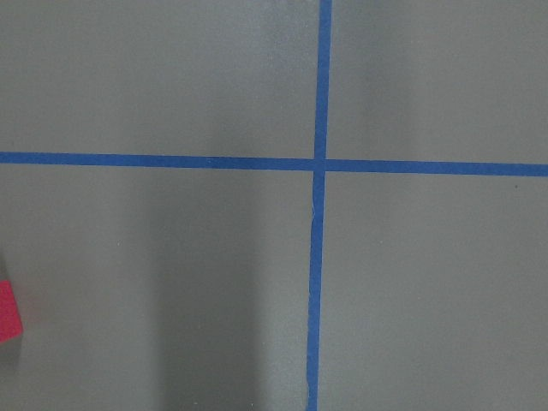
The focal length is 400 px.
Operator: Let me know the depth of the point at (130, 42).
Robot: Its depth is about 33.3cm.
Operator: What depth would a depth sensor at the camera report for the point at (271, 137)?
Robot: It's 33.0cm away.
Operator: Say the depth of the point at (169, 201).
Robot: I'd estimate 33.7cm.
